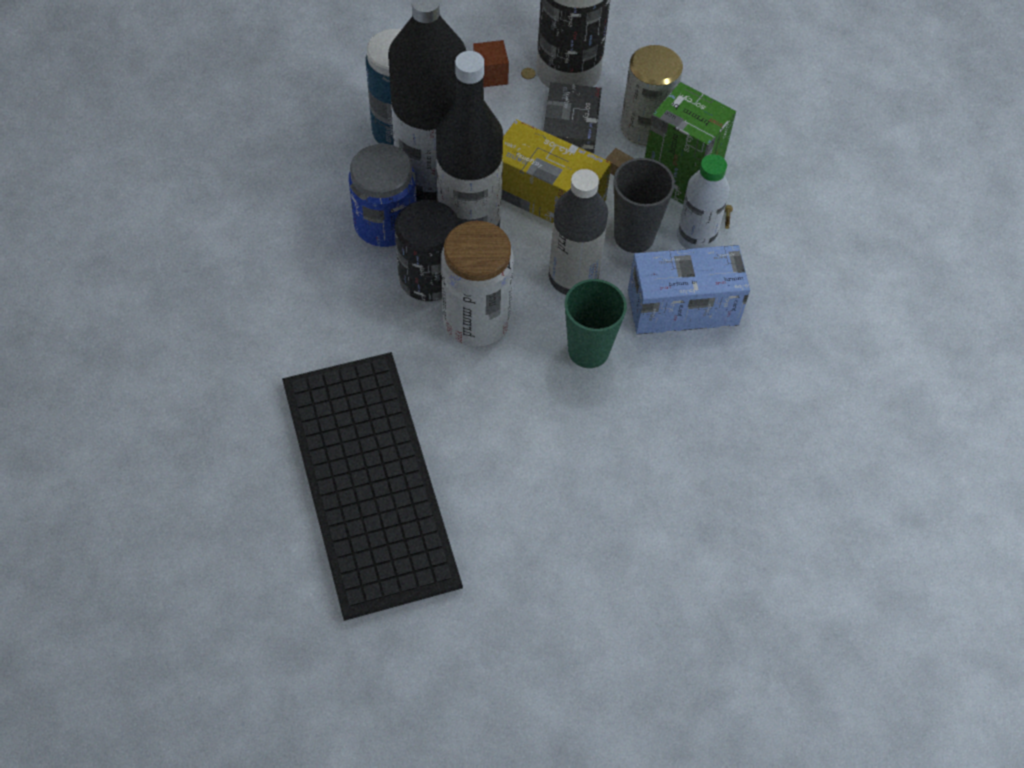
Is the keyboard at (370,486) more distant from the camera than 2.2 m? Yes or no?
no
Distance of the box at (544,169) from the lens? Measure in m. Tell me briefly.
It's 1.65 m away.
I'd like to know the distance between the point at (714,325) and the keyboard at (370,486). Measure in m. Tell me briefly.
approx 0.46 m
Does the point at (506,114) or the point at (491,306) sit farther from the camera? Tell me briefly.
The farther one is the point at (506,114).
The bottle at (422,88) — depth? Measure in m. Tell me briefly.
Somewhere near 1.51 m.
